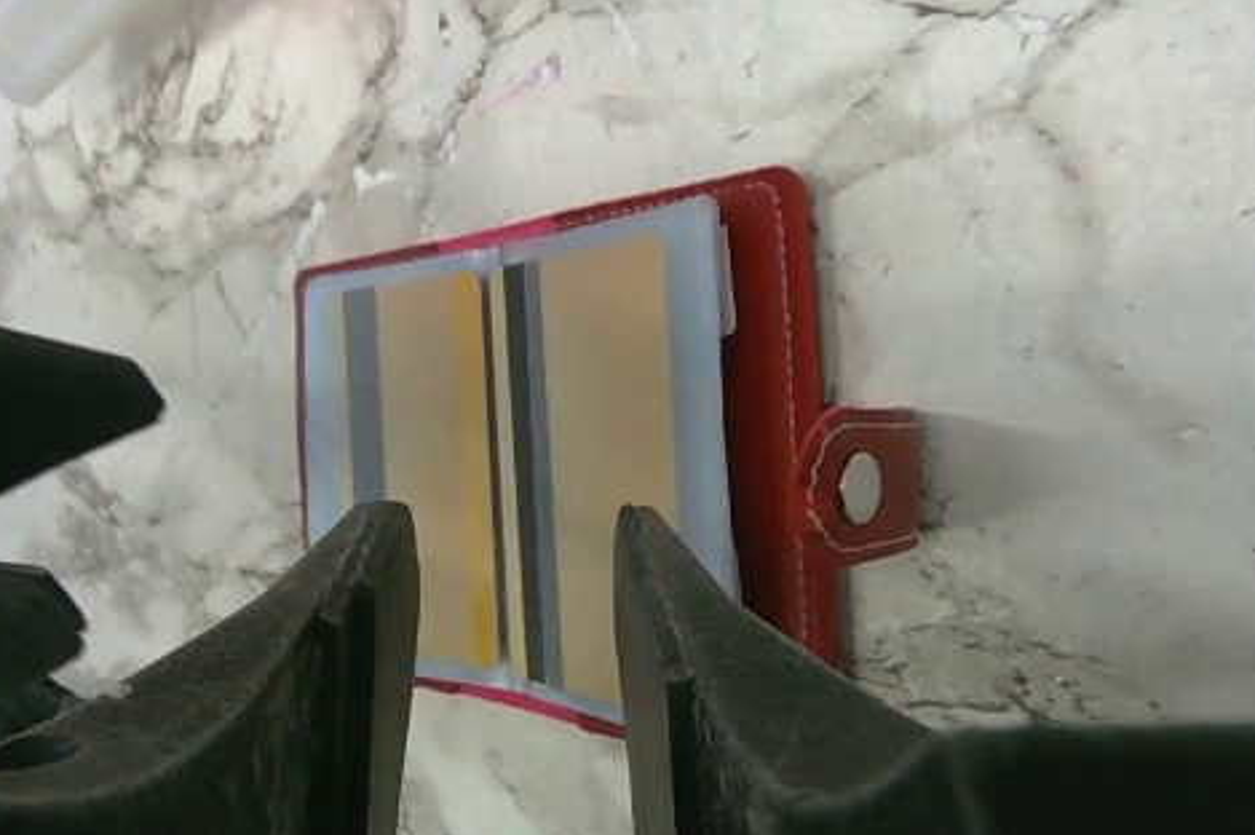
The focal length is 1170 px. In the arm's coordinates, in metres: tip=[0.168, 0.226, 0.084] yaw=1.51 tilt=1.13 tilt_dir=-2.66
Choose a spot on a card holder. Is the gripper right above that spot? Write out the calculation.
Card holder: at (801, 437)
Going straight down, the gripper lands at: (782, 503)
Gap right in the image ≈ -0.001 m
Gap up in the image ≈ 0.011 m
Image right, in the arm's axes = (cos(yaw), sin(yaw)) = (cos(1.51), sin(1.51)) = (0.061, 0.998)
Image up, in the arm's axes = (-sin(yaw), cos(yaw)) = (-0.998, 0.061)
Move = gap right * image right + gap up * image up = -0.001 * (0.061, 0.998) + 0.011 * (-0.998, 0.061) = (-0.011, 0.000) m
New position = tip + move = (0.168, 0.226) + (-0.011, 0.000) = (0.157, 0.226) m
Length of the move = sqrt((-0.011)^2 + 0.000^2) = 0.011 m
Lined up (within 0.02 m)? 0.011 < 0.02, so yes
